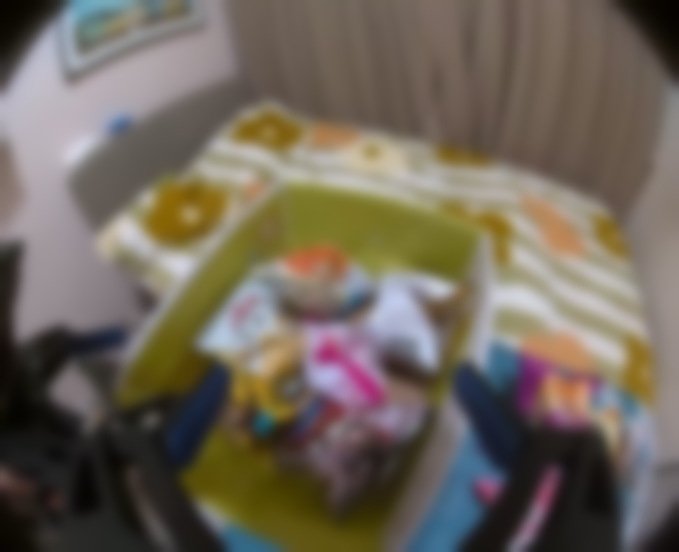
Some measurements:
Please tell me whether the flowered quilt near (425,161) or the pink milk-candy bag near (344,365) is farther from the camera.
the flowered quilt

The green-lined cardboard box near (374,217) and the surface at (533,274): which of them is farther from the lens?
Probably the surface at (533,274).

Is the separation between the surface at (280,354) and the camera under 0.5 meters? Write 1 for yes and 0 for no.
1

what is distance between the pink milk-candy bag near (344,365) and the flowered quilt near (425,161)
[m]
It's about 1.035 meters.

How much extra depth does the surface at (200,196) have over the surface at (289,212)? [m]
I'd say 0.481 meters.

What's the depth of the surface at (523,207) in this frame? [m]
Depth: 0.701 meters.

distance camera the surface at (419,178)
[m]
Depth: 0.888 meters.

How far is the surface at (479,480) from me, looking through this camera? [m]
I'd estimate 0.211 meters.

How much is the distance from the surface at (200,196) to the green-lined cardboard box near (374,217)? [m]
They're about 0.785 meters apart.

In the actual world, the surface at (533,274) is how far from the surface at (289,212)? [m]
Close to 0.621 meters.

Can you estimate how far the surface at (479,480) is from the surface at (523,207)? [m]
approx 0.844 meters

